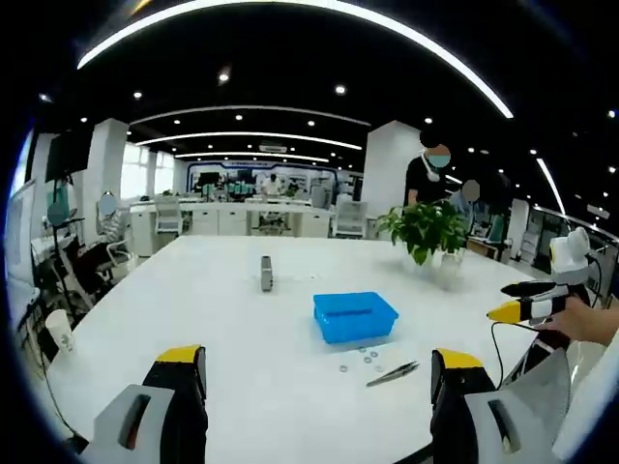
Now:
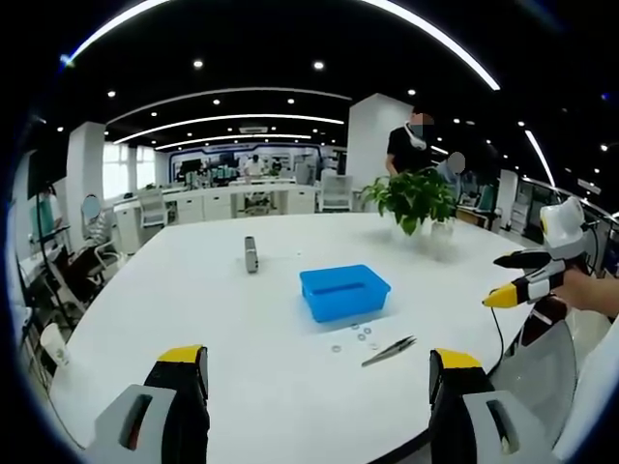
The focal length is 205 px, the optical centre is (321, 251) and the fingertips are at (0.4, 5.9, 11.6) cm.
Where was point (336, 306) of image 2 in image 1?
[345, 329]
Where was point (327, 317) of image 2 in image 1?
[336, 339]
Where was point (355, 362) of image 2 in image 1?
[360, 382]
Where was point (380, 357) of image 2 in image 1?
[384, 379]
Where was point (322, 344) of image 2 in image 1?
[329, 364]
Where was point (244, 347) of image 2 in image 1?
[253, 361]
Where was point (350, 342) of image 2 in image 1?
[357, 364]
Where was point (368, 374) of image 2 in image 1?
[371, 395]
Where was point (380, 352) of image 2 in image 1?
[385, 374]
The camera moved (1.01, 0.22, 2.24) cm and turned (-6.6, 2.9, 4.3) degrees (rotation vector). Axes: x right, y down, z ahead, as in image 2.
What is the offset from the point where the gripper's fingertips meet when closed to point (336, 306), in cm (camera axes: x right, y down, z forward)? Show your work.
Match in image 1: (345, 329)
Lens distortion: small
Corrected for the turn = (345, 329) rotated by (6.6, -2.9, -4.3) degrees = (339, 301)
Disparity in y = 301 − 306 = -5 px, too small to triangulate
Depth by eye ≈ 36.7 cm
Right of the camera ≈ 2.7 cm
Down from the camera ≈ 10.3 cm
From the fingertips = (right, down, depth) − fingertips = (2.7, 10.3, 36.7) − (0.4, 5.9, 11.6) = (2.3, 4.4, 25.1) cm
Between the fingers? no
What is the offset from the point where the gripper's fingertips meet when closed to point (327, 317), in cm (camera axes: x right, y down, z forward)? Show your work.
Match in image 1: (336, 339)
Lens distortion: small
Corrected for the turn = (336, 339) rotated by (6.6, -2.9, -4.3) degrees = (331, 311)
Disparity in y = 311 − 317 = -6 px, too small to triangulate
Depth by eye ≈ 37.1 cm
Right of the camera ≈ 1.1 cm
Down from the camera ≈ 12.5 cm
From the fingertips = (right, down, depth) − fingertips = (1.1, 12.5, 37.1) − (0.4, 5.9, 11.6) = (0.7, 6.6, 25.5) cm
Between the fingers? no
